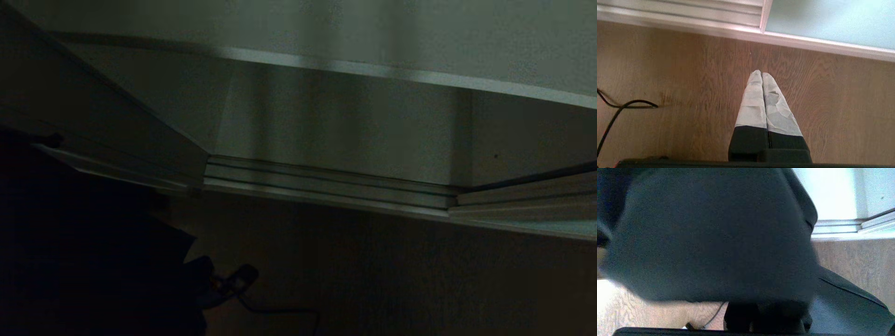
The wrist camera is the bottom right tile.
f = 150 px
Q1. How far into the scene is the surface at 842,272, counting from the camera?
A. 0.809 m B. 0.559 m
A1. A.

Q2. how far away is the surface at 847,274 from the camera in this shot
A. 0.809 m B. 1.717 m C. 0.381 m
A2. A.

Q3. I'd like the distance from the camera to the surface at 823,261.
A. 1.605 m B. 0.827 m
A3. B.

